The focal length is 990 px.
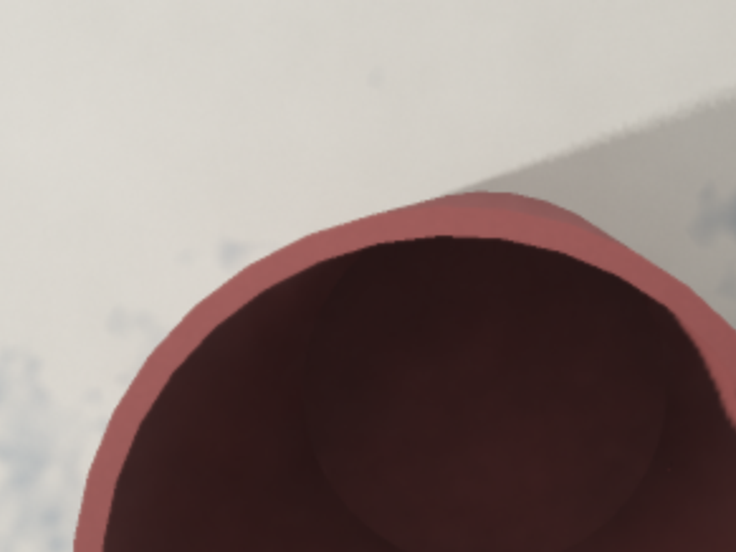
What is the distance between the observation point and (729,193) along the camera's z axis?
0.192m

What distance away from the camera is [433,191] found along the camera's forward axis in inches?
7.91

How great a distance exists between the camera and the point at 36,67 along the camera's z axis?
211 mm

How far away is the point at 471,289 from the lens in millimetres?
198

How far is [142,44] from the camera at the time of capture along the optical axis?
20.7cm

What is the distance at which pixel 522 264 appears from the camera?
19.6cm
